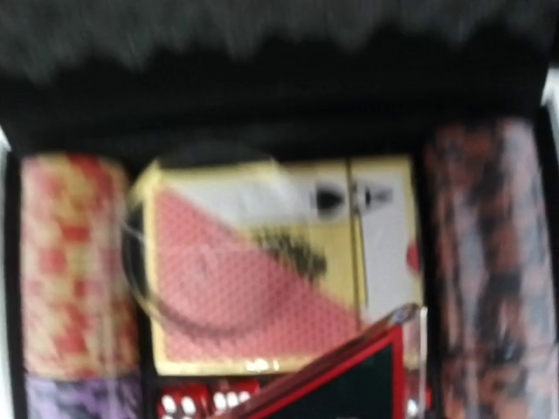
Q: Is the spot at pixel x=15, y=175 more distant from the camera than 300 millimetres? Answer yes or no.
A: no
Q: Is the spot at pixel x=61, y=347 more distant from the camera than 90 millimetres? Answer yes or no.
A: yes
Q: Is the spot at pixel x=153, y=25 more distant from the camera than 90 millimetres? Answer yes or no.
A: yes
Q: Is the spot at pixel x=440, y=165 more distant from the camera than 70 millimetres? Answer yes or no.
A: yes
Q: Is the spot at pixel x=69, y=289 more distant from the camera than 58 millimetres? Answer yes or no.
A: yes
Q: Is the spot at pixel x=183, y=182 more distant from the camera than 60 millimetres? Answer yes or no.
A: yes
